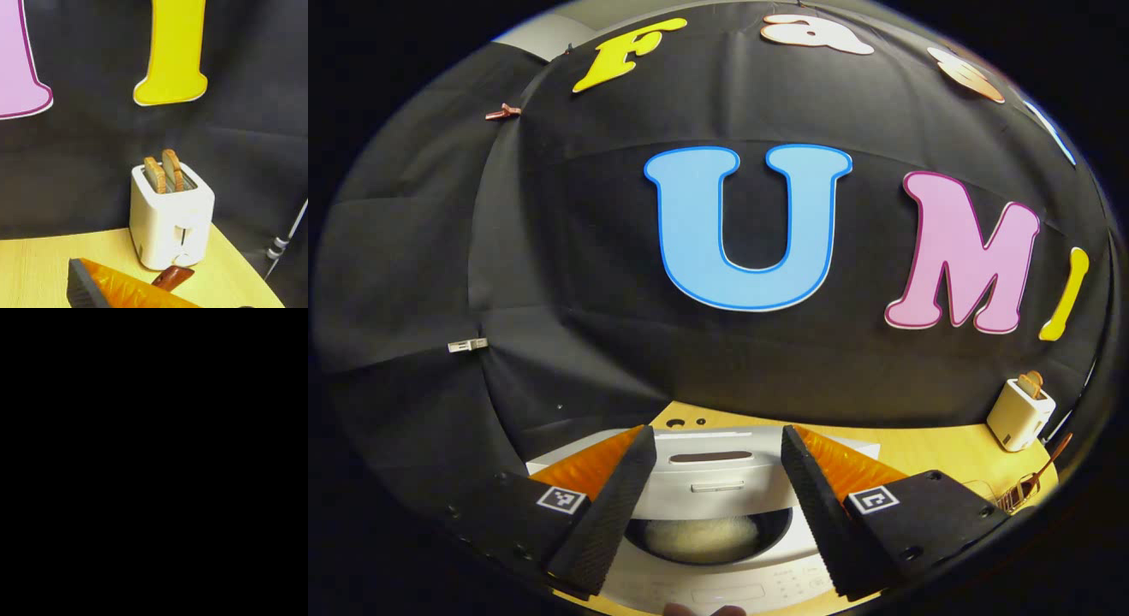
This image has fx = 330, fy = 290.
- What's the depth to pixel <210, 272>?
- Around 24 in
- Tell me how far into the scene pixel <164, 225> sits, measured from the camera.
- Around 22 in
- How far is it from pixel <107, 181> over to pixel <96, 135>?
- Around 5 in
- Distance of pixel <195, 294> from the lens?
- Around 22 in
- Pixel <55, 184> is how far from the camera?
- Around 24 in
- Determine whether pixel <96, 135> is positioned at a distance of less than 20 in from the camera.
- No
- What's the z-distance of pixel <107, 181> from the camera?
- Around 26 in
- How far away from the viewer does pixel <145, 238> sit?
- Around 23 in
